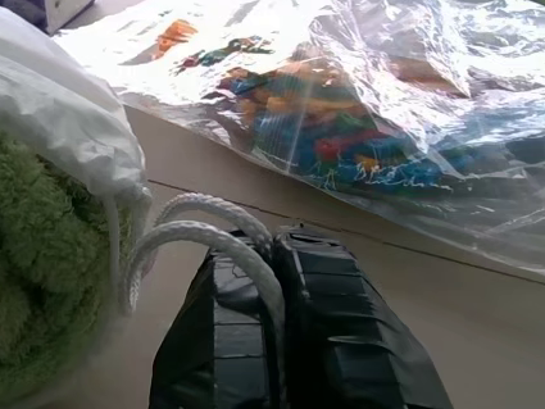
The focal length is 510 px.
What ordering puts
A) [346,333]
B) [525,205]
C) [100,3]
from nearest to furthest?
[346,333] < [525,205] < [100,3]

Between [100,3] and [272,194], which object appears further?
[100,3]

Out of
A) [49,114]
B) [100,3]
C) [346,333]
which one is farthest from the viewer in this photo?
[100,3]

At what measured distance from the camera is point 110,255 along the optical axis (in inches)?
4.02

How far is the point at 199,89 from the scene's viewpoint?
220 mm

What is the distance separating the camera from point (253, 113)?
0.209m

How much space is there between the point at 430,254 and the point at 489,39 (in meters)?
0.128

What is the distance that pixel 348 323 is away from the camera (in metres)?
0.065

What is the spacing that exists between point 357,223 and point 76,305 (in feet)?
0.408

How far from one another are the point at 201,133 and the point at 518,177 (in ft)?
0.396

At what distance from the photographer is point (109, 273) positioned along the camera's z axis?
0.345 ft

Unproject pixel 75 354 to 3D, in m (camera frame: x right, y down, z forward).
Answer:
(-0.044, 0.034, 0.109)

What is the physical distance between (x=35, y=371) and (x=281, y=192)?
0.128 m

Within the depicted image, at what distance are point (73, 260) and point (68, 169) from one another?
1.9 cm

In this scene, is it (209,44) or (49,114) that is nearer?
(49,114)

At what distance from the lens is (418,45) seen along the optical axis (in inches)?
9.39

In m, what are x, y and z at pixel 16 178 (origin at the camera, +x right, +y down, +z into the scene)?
(-0.049, -0.005, 0.092)

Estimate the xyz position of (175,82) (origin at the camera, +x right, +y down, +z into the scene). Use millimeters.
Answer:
(-44, -55, 227)

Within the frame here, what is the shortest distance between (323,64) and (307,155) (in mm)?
46

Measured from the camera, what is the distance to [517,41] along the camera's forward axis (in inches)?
10.17

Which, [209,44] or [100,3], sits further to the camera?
[100,3]

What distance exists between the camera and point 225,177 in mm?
218

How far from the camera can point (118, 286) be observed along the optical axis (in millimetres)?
107
